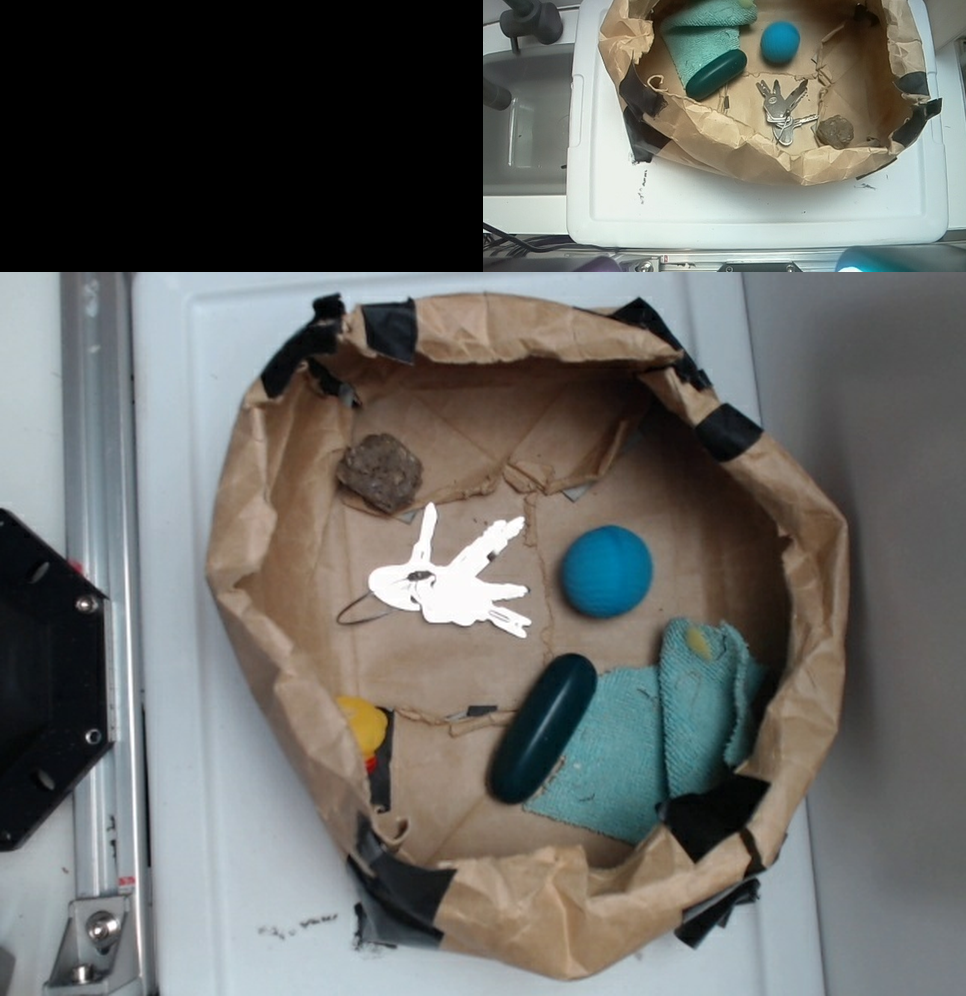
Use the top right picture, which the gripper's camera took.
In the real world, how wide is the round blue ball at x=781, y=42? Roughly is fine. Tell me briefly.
To grasp the round blue ball at x=781, y=42, the gripper must open about 4cm.
